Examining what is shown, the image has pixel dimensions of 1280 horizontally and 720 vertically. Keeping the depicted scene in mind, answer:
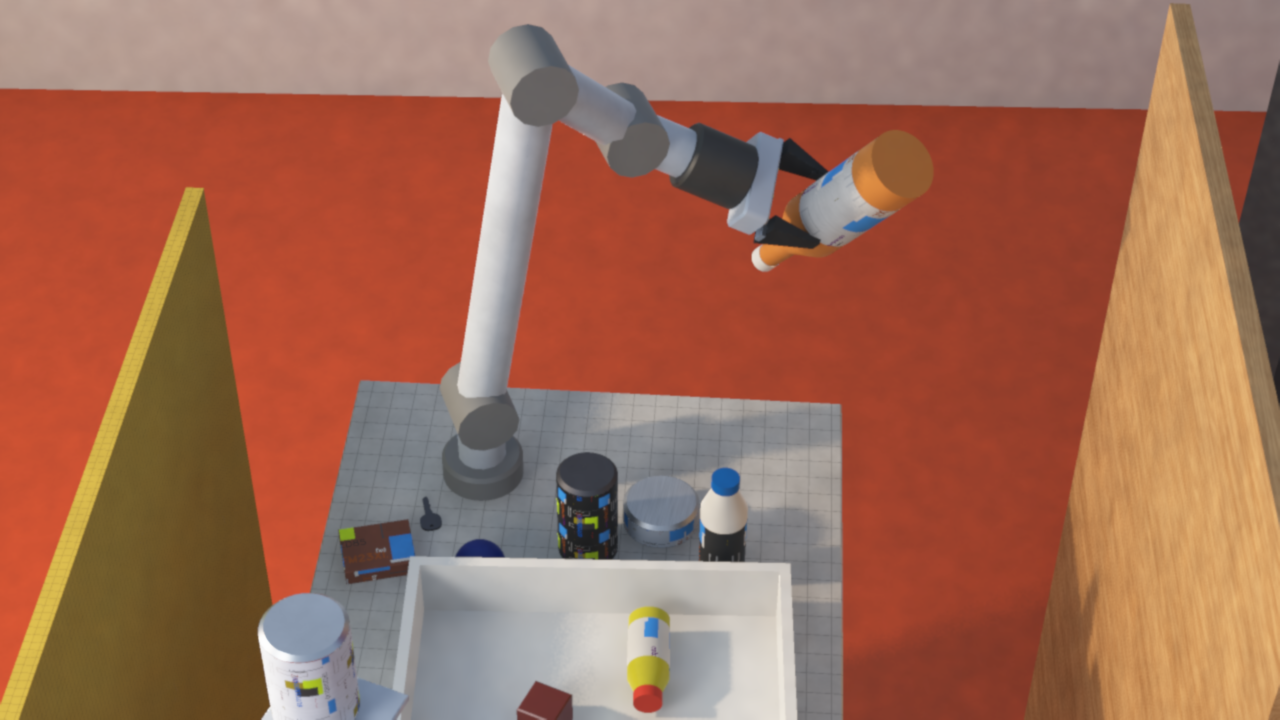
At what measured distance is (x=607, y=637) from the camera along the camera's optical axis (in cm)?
227.7

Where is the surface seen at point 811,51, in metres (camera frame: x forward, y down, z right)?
(4.515, -0.648, 0.360)

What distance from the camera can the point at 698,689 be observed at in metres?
2.227

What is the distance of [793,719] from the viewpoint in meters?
2.109

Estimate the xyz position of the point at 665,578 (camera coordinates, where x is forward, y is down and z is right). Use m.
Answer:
(2.263, 0.230, 0.027)

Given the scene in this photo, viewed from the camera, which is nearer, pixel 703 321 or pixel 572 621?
pixel 572 621

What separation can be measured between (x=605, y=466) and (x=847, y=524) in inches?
57.69

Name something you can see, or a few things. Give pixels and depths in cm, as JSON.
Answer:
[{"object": "bottle", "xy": [855, 196], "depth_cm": 226.3}]

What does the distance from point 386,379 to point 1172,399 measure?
214.3 cm

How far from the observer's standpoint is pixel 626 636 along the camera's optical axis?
227.9cm

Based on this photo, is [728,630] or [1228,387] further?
[728,630]

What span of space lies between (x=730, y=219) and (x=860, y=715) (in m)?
1.310

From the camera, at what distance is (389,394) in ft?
8.381

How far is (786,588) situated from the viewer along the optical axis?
2234 mm

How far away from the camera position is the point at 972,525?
369.9cm

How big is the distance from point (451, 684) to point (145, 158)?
97.77 inches

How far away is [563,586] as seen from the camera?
7.461 ft
